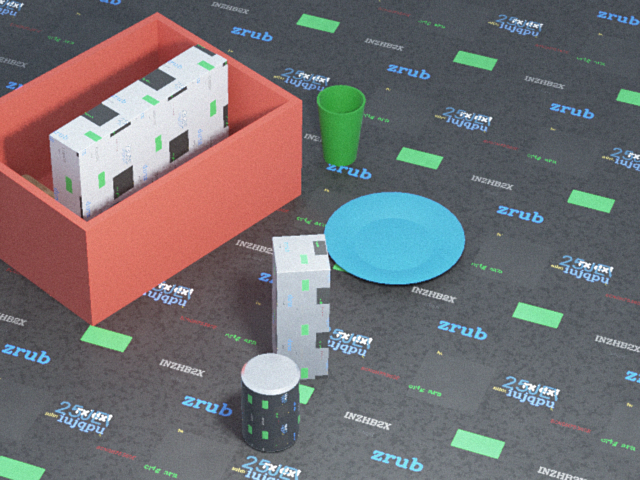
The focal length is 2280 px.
Is the can at pixel (270, 402) nearer the camera than the cup at pixel (340, 123), or is it the reverse?
Between the cup at pixel (340, 123) and the can at pixel (270, 402), the nearer to the camera turns out to be the can.

Is the spot at pixel (237, 47) nearer the camera than the box at pixel (301, 302), or is it the reverse?
Between the box at pixel (301, 302) and the spot at pixel (237, 47), the nearer to the camera turns out to be the box at pixel (301, 302).

For this image, determine the depth of the spot at pixel (173, 224).
The distance from the camera to the spot at pixel (173, 224) is 3.12 meters.

Does the spot at pixel (70, 441) lie beyond 1.5 meters of the camera? (Y/N)
Y

What's the range from the camera to the spot at pixel (428, 270)?
Judging by eye, the spot at pixel (428, 270) is 3.17 meters from the camera.

